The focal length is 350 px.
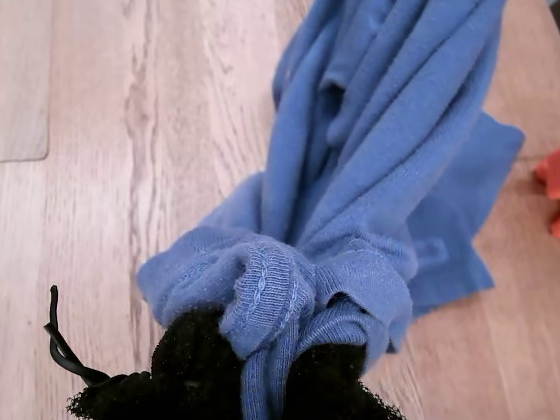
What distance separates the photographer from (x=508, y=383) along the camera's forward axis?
0.294m

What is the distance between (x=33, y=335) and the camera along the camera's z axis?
0.255m

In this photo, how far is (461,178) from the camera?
13.02 inches

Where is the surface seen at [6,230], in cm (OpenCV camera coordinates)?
(-21.7, 1.6, 27.1)

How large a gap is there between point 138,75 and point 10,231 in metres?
0.172

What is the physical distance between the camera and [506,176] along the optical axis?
34.1 cm

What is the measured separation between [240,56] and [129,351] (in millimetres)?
282

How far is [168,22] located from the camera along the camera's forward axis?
1.115 feet

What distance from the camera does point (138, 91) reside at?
318 millimetres

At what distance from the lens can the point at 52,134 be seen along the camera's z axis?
296 millimetres

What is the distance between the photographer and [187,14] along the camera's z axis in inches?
13.59

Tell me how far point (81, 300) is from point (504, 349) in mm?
354

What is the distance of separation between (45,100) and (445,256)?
379 millimetres

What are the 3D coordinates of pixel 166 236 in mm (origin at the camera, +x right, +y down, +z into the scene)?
(-95, 22, 287)
